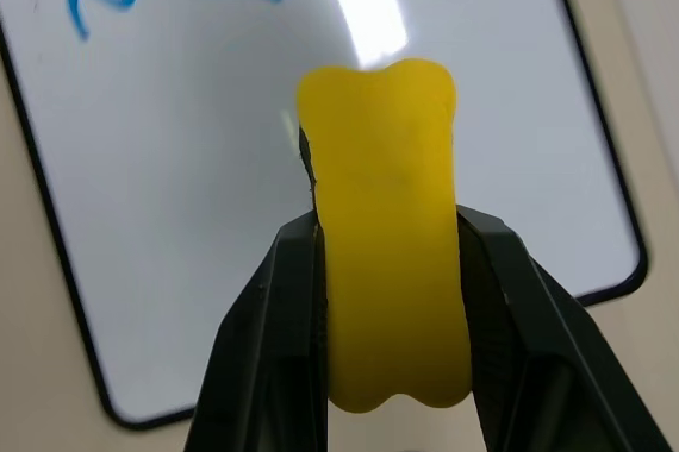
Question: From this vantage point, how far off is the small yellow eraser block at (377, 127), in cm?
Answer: It's 8.5 centimetres away.

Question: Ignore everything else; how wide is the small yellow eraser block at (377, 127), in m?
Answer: It measures about 0.022 metres.

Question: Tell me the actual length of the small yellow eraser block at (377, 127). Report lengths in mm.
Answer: I'd put the small yellow eraser block at (377, 127) at 56 millimetres.

